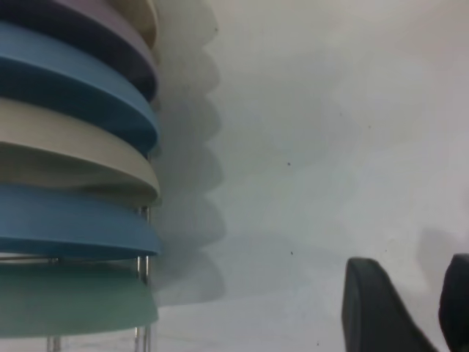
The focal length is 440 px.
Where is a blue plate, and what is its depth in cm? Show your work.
Position in the image: (45, 221)
Endpoints: (77, 256), (82, 196)
Apparent span = sqrt((82 - 77)^2 + (256 - 196)^2) = 60 px
Actual span: about 2.9 cm
Depth = focal length * actual span / apparent span = 440 * 2.9 / 60 = 21.3 cm
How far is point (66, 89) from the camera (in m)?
0.22
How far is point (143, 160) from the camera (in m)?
0.25
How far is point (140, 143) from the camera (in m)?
0.28
